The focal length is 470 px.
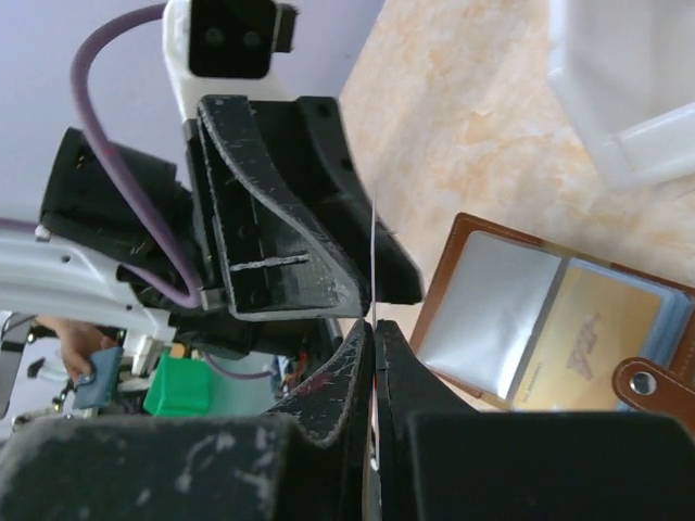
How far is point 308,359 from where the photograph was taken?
519mm

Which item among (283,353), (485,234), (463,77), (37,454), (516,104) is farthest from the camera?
(283,353)

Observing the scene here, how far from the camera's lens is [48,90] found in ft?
2.035

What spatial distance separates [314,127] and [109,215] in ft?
0.432

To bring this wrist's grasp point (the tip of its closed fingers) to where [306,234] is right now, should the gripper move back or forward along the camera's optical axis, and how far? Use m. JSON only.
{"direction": "forward", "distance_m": 0.031}

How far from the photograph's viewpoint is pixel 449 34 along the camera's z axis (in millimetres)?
445

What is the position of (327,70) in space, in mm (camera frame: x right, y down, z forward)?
(-27, -270, 671)

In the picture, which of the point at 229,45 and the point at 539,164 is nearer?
the point at 229,45

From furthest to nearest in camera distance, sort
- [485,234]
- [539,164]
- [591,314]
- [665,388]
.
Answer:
[539,164] > [485,234] > [591,314] > [665,388]

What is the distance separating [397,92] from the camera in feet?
1.673

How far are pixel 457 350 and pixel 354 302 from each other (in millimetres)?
137

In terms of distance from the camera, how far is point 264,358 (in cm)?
66.1

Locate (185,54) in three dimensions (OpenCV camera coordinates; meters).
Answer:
(-0.075, -0.096, 0.226)

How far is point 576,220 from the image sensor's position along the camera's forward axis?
0.874 ft

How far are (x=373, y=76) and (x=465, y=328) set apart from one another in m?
0.408

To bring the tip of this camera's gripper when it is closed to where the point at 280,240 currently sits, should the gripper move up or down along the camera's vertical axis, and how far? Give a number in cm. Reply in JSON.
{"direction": "up", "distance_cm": 3.0}

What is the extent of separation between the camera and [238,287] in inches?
8.44

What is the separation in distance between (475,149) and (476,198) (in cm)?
4.3

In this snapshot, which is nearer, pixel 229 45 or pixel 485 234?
pixel 229 45

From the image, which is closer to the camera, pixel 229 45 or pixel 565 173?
pixel 229 45

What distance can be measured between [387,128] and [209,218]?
32.9 cm

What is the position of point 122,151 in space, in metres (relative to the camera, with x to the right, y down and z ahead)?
(-0.125, -0.061, 0.273)

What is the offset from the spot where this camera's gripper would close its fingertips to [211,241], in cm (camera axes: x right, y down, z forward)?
(-7.3, -3.0, 7.7)

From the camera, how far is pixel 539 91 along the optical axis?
0.318m

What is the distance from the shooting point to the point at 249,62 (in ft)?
0.783

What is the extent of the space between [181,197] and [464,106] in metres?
0.243

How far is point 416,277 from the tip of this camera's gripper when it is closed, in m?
0.035
